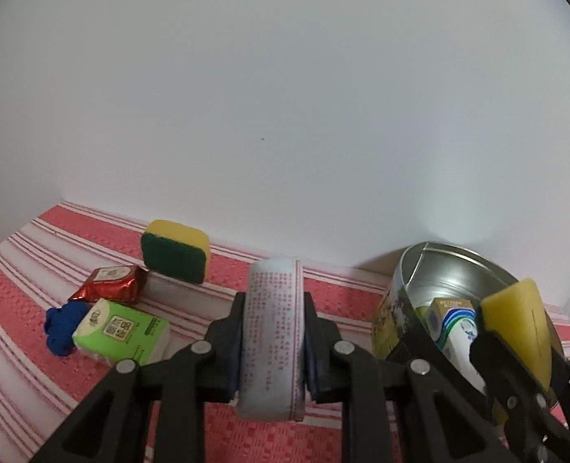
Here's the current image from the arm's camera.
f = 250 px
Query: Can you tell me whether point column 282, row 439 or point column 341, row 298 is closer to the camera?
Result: Point column 282, row 439.
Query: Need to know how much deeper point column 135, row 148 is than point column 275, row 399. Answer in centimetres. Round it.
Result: 22cm.
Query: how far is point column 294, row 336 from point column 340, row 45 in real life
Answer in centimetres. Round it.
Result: 28cm.
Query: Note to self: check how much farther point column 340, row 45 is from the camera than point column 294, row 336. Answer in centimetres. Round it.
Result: 13cm.
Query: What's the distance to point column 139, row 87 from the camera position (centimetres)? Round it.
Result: 25cm.
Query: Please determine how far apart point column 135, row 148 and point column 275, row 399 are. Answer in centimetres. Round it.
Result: 35cm.
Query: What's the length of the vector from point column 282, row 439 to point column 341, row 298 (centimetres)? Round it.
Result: 18cm.
